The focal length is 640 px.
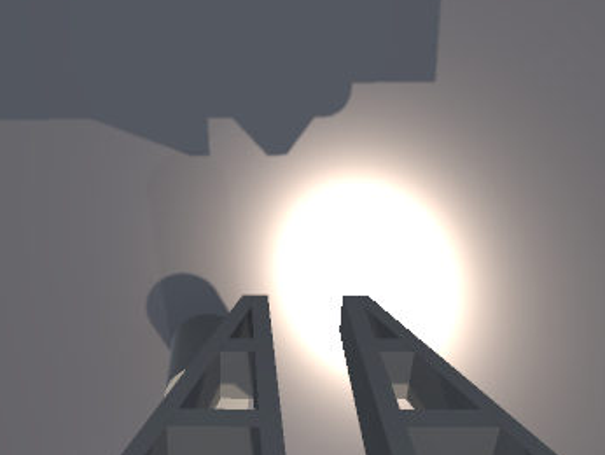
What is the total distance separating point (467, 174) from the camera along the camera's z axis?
0.165 m

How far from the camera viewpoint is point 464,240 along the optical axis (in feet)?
0.564

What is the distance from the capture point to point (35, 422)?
0.178m

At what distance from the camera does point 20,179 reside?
0.497 ft

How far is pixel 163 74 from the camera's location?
0.146 m

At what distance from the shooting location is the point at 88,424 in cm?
18.0

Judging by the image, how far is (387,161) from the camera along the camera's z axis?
0.161 m

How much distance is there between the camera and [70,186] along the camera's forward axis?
15.4 centimetres

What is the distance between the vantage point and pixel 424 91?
0.511ft

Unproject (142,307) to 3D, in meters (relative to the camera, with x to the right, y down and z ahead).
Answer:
(-0.043, 0.021, 0.169)
